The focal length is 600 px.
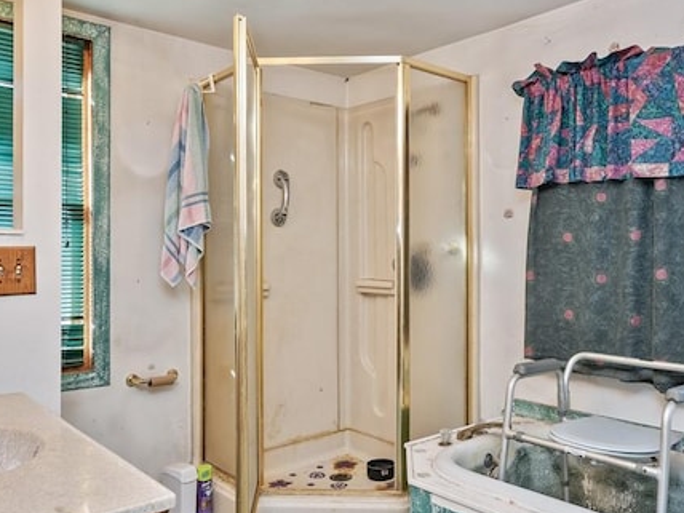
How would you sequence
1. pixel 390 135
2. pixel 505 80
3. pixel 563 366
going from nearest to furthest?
1. pixel 563 366
2. pixel 505 80
3. pixel 390 135

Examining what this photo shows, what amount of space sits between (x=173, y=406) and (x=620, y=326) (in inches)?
77.9

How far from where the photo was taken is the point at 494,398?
8.68 ft

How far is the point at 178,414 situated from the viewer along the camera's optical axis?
2.84m

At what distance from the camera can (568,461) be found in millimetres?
2053

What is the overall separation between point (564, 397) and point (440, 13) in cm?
162

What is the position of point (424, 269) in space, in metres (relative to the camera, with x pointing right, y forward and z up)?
(0.37, 2.67, -0.06)

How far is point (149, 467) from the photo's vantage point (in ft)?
8.99

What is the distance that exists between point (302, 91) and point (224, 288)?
124cm

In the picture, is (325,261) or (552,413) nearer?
(552,413)

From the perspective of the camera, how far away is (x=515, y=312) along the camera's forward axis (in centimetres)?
257

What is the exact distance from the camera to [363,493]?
2.49m

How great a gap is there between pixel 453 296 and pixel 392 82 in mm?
1206

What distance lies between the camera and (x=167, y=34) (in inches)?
111

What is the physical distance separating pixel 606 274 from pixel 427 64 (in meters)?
1.16

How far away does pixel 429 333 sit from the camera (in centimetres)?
267

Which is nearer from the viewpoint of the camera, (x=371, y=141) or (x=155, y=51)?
(x=155, y=51)

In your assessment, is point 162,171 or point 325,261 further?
point 325,261

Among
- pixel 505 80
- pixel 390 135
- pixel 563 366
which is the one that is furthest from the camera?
pixel 390 135

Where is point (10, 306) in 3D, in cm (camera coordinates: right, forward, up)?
(-91, 173, -14)

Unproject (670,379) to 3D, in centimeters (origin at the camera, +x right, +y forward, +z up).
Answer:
(112, 195, -42)

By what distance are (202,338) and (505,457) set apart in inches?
59.6

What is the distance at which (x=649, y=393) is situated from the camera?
210 centimetres
